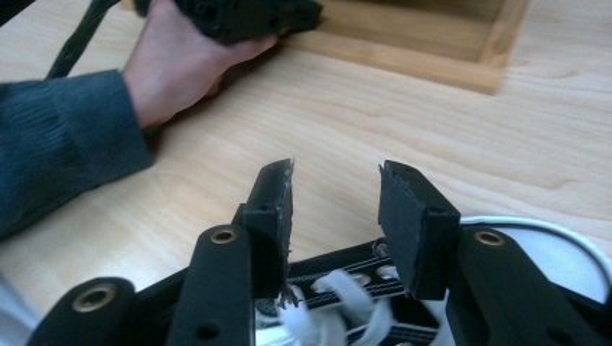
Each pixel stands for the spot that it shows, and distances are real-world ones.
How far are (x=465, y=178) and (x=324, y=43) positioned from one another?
0.178m

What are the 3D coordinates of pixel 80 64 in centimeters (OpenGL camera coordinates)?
(-27.2, 13.1, -37.6)

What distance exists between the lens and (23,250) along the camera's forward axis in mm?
258

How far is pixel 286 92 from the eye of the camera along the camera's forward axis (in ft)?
0.945

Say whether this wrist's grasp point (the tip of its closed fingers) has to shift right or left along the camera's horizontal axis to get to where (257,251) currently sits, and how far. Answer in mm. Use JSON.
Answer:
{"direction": "left", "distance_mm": 21}

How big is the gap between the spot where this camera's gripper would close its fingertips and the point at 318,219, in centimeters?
11.4

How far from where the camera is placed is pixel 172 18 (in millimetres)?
240

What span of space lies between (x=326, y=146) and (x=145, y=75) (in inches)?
5.89

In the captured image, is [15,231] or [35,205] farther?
[15,231]

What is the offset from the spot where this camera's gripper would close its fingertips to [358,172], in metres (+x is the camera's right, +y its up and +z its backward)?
(0.031, 0.007, -0.123)

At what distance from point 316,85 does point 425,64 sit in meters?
0.094

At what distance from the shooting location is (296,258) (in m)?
0.212

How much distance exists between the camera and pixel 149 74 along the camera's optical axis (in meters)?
0.238

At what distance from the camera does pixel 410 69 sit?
0.266 m

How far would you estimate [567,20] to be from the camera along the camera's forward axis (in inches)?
10.56

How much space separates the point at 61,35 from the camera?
1.374ft

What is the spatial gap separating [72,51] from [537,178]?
348mm

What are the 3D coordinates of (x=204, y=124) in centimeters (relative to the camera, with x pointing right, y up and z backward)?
(-9.3, 4.4, -28.8)

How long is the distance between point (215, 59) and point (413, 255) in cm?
22.8

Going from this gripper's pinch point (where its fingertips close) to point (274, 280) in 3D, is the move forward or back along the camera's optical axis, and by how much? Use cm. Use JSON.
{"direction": "back", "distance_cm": 3.2}

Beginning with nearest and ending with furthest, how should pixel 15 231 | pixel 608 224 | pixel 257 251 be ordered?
pixel 257 251
pixel 608 224
pixel 15 231

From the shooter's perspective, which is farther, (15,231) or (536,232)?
(15,231)

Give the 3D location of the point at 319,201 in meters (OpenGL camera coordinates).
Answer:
(0.010, -0.021, -0.230)

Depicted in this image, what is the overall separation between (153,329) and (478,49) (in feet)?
0.983

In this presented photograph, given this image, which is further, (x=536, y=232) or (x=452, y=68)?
(x=452, y=68)

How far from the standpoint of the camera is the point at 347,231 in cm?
21.6

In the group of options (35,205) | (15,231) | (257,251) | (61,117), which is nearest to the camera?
(257,251)
